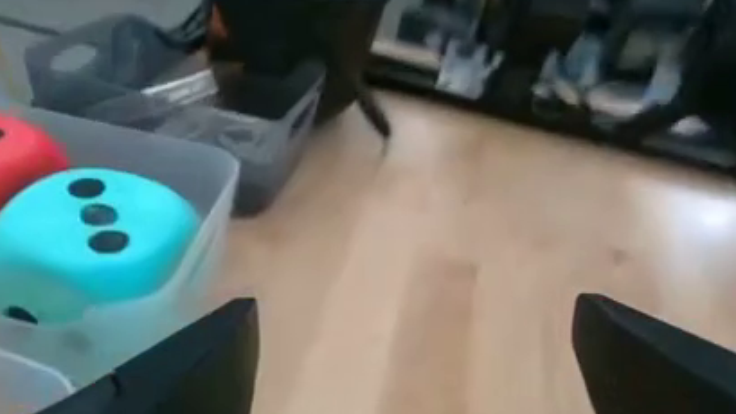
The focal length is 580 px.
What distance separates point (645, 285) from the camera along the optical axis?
45.3 cm

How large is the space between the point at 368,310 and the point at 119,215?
0.17 meters

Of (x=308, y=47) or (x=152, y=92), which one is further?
(x=308, y=47)

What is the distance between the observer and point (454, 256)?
438 millimetres

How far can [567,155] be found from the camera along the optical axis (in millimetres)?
624

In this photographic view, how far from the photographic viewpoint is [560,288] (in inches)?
16.87

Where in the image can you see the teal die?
(85, 243)

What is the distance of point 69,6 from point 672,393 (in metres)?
3.38

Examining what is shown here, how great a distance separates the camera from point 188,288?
11.04 inches

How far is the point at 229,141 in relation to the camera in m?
0.42

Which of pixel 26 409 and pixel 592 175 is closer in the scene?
pixel 26 409

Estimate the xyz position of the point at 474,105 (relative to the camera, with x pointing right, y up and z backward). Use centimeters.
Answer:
(12.0, 11.5, -66.6)

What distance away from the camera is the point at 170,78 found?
505 mm

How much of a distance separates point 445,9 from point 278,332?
365.2 cm

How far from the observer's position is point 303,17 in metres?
0.47

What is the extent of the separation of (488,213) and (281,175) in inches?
6.96

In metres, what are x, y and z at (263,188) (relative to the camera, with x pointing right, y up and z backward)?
(-0.076, 0.014, -0.426)

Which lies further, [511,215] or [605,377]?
[511,215]
